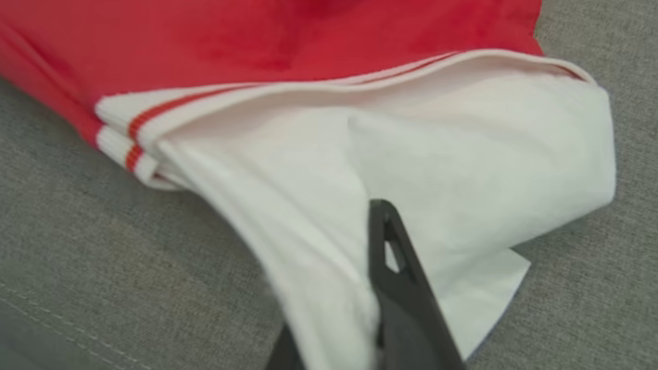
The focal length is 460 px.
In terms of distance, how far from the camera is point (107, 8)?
0.202 m

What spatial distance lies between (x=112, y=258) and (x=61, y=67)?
0.086 m

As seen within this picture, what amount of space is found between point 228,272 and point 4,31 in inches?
6.04

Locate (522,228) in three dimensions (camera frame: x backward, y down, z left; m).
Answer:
(-0.137, 0.013, -0.059)

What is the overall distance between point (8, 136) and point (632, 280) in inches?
10.01

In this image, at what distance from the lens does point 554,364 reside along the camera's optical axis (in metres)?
0.144

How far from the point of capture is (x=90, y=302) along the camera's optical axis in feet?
0.594

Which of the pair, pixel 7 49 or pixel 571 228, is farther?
pixel 7 49

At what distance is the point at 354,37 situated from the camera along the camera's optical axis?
0.191 meters

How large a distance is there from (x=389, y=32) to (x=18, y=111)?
0.548 feet

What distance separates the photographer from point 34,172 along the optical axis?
196 millimetres

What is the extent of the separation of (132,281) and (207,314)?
0.111ft

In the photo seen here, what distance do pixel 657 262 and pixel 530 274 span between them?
0.142ft

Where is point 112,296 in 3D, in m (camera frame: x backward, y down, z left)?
(-0.179, 0.043, 0.083)

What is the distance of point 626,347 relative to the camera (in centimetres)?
14.2

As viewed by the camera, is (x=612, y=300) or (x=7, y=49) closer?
(x=612, y=300)

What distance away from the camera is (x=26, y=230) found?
19.1 cm

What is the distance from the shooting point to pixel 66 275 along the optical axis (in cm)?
18.5

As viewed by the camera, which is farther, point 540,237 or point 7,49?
point 7,49

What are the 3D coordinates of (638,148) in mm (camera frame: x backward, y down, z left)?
(-163, -14, -115)

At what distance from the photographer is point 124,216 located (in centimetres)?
18.4
